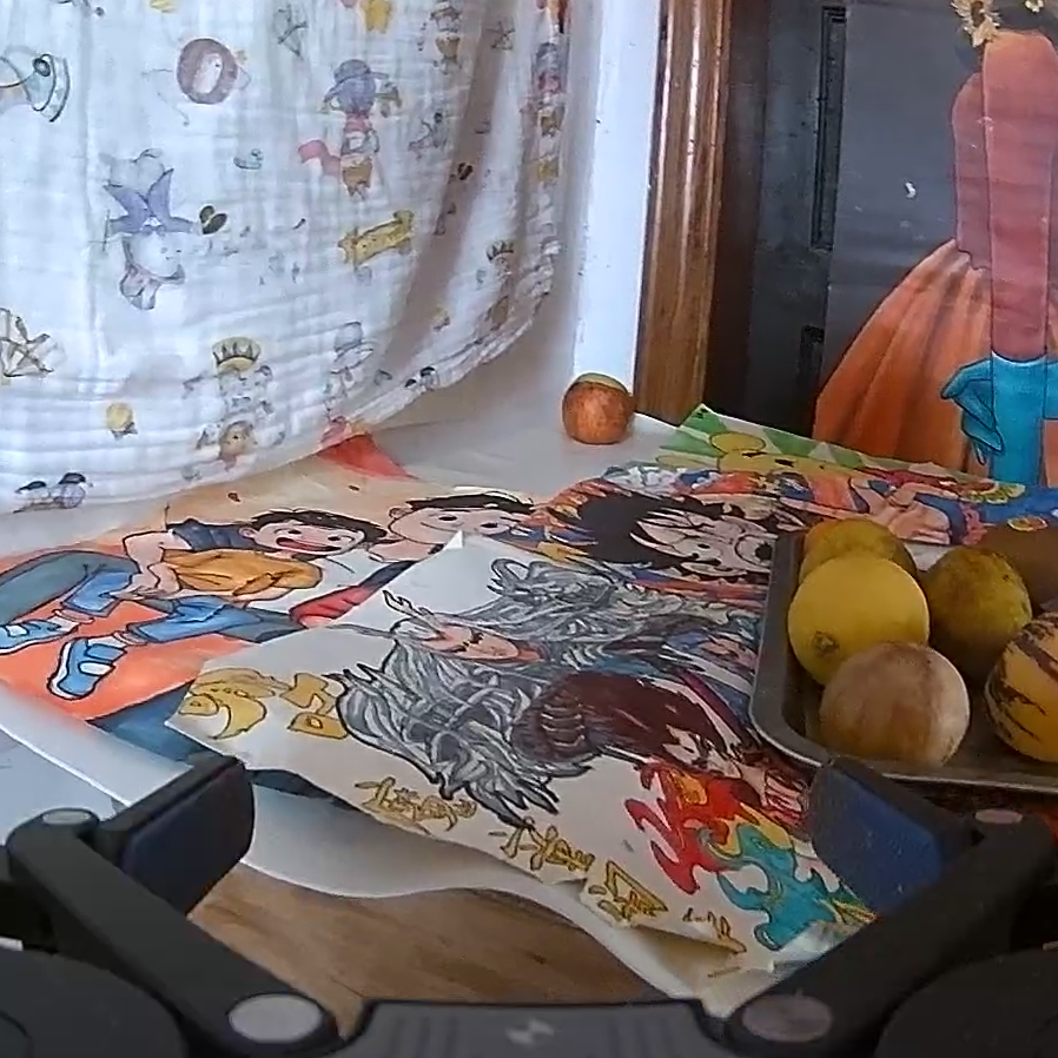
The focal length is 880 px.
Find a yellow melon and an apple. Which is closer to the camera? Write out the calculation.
Yellow melon: at (1057, 689), depth ≈ 24.7 cm
Apple: at (599, 412), depth ≈ 78.2 cm
Compare the depths: 24.7 < 78.2
Closer: yellow melon
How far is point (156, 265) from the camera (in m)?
0.36
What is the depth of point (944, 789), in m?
0.24
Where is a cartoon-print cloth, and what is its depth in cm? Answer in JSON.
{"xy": [55, 120], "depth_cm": 29.0}
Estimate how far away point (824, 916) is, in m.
0.19
